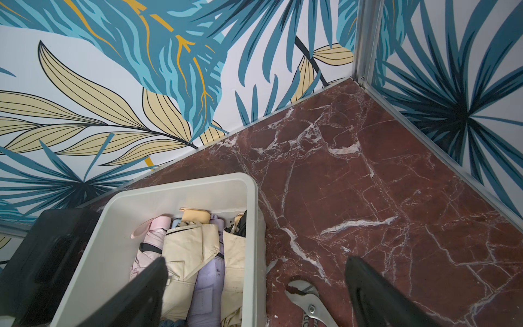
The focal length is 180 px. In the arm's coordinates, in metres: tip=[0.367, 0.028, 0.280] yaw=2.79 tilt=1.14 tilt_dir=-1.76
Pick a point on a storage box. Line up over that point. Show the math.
Storage box: at (226, 194)
Spot straight below the gripper: (308, 296)
Offset right in the image ≈ -0.110 m
Offset up in the image ≈ 0.130 m
Image right, in the arm's axes = (cos(yaw), sin(yaw)) = (cos(2.79), sin(2.79)) = (-0.939, 0.344)
Image up, in the arm's axes = (-sin(yaw), cos(yaw)) = (-0.344, -0.939)
Move = offset right * image right + offset up * image up = -0.110 * (-0.939, 0.344) + 0.130 * (-0.344, -0.939) = (0.059, -0.160) m
Goal = tip + move = (0.367, 0.028) + (0.059, -0.160) = (0.426, -0.132) m
Length of the move = sqrt(0.059^2 + (-0.160)^2) = 0.171 m
Lined up to begin with (within 0.02 m)? 0.171 >= 0.02, so no
